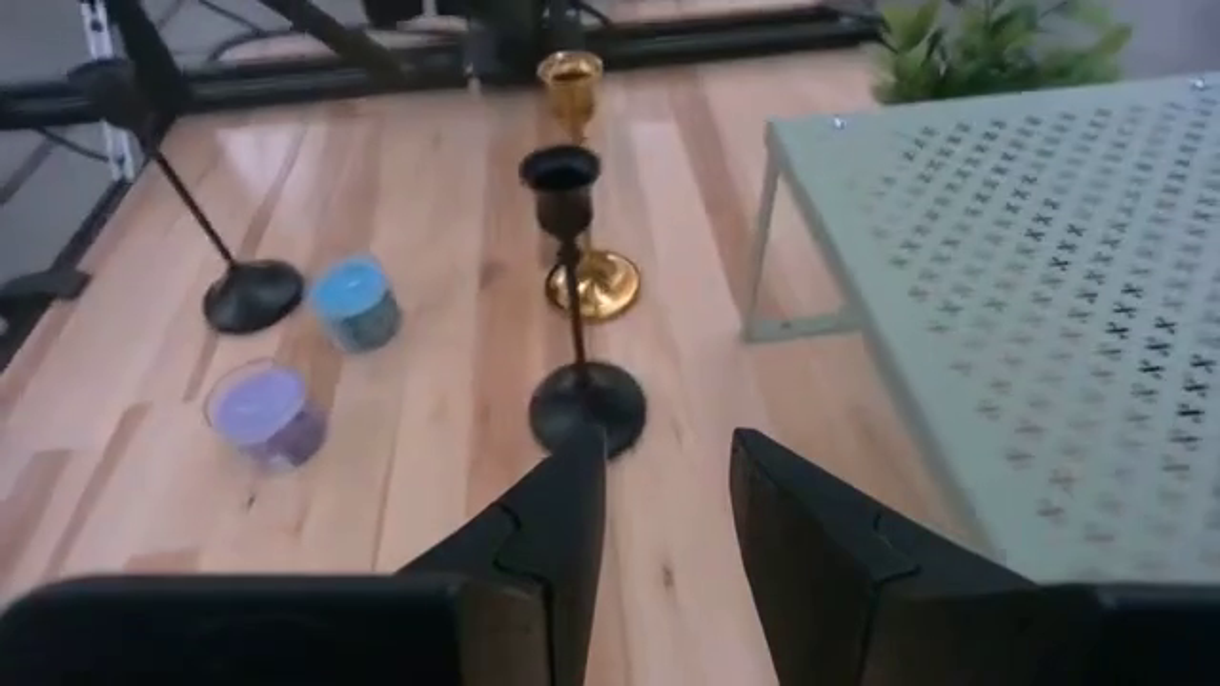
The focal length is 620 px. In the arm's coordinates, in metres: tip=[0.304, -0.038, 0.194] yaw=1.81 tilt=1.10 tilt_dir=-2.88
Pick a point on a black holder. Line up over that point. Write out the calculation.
Black holder: pixel (584, 389)
Spot straight below the gripper: below the image
Gap right in the image ≈ -0.034 m
Gap up in the image ≈ 0.161 m
Image right, in the arm's axes = (cos(yaw), sin(yaw)) = (cos(1.81), sin(1.81)) = (-0.237, 0.972)
Image up, in the arm's axes = (-sin(yaw), cos(yaw)) = (-0.972, -0.237)
Move = gap right · image right + gap up · image up = -0.034 · (-0.237, 0.972) + 0.161 · (-0.972, -0.237) = (-0.148, -0.071) m
Goal = tip + move = (0.304, -0.038) + (-0.148, -0.071) = (0.156, -0.109) m
Length of the move = √((-0.148)² + (-0.071)²) = 0.164 m
Lined up already (within 0.02 m)? 0.164 ≥ 0.02, so no
